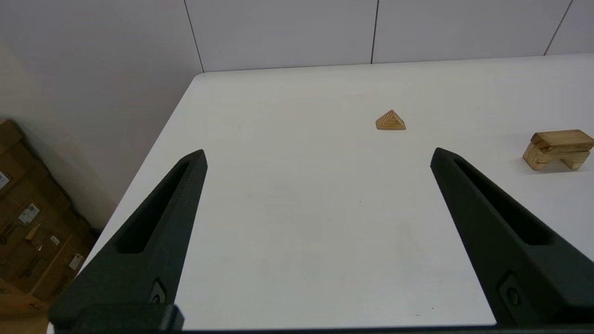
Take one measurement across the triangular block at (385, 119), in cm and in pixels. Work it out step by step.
Physical span ≈ 4.0 cm
Edges: (377, 119), (402, 119)
Span in pixels = 402 - 377 = 25 px
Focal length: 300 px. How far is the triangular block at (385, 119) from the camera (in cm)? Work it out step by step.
Distance from the camera = focal length * physical span / span in pixels = 300 * 4.0 / 25 = 48.0 cm
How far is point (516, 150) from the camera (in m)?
0.444
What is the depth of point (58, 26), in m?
0.638
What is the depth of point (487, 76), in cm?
62.9
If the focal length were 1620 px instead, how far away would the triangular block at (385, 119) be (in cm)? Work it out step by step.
Distance from the camera = focal length * physical span / span in pixels = 1620 * 4.0 / 25 = 259.2 cm
